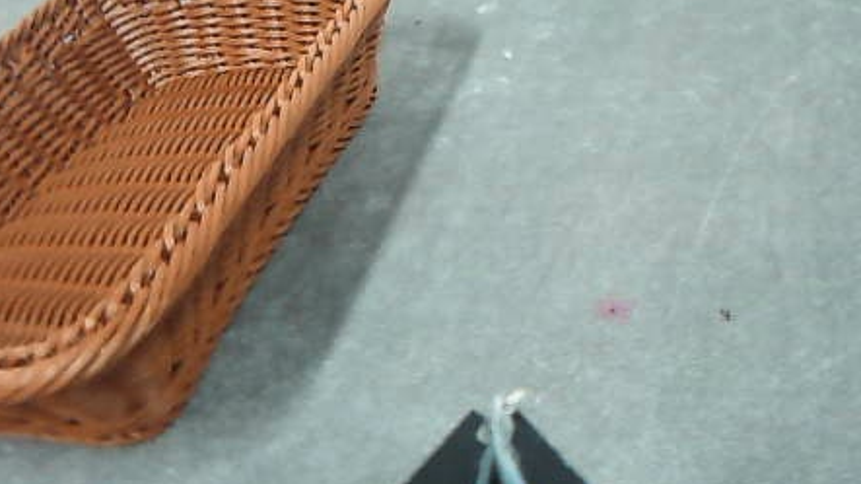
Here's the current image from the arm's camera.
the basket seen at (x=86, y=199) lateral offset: left 18.5 cm
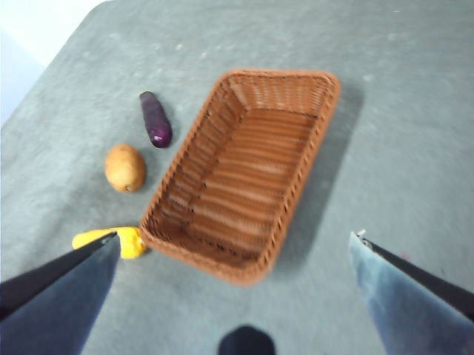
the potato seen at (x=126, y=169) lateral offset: left 17.4 cm
